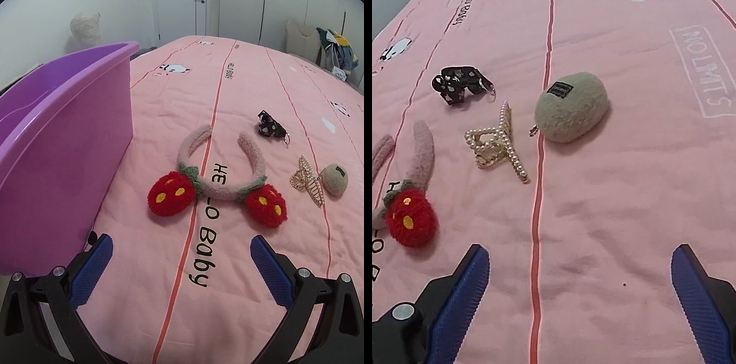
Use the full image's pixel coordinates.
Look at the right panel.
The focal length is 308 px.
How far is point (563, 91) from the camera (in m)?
0.277
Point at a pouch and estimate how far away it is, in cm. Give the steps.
Location: (574, 113)
Edge pixels: (537, 127), (604, 87)
Apparent size = √((604 - 537)² + (127 - 87)²) = 78 px
True size ≈ 7.4 cm
Depth = focal length × true size / apparent size = 308 × 7.4 / 78 = 29.2 cm
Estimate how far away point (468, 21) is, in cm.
55.0
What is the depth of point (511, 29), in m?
0.463
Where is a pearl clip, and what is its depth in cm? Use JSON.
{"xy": [494, 148], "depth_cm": 31.6}
